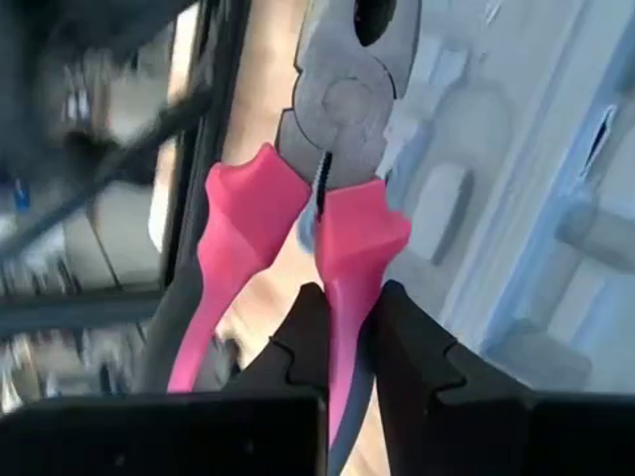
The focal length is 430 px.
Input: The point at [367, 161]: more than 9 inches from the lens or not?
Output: No.
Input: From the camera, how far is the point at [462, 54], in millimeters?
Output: 199 millimeters.
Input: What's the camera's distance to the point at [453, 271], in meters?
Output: 0.204 meters.
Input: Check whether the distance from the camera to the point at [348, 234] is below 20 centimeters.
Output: Yes.
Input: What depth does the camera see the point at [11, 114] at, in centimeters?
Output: 14.7 centimeters.
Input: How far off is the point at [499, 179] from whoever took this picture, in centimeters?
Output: 18.2 centimeters.
